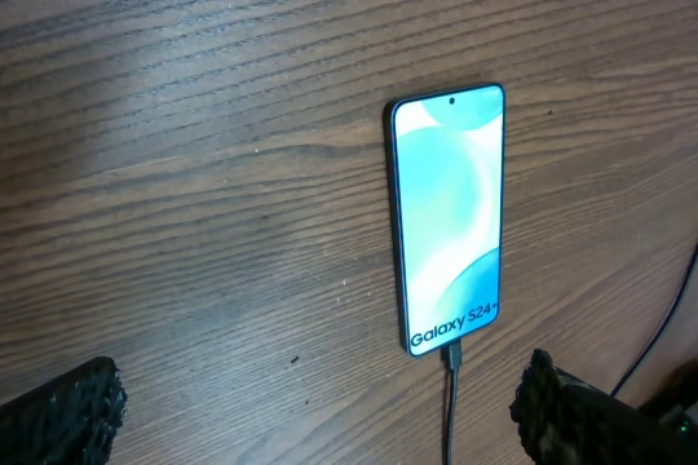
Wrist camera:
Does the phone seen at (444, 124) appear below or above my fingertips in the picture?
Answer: In the picture, the phone seen at (444, 124) is above the fingertips.
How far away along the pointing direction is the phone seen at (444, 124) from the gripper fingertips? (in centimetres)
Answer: Something like 15.1 centimetres.
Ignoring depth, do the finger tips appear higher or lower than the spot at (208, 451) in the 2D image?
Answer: In the 2D image, the finger tips appear higher than the spot at (208, 451).
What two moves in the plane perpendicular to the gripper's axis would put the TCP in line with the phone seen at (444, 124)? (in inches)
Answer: It's 2.4 inches right and 1.1 inches up in the gripper's frame.
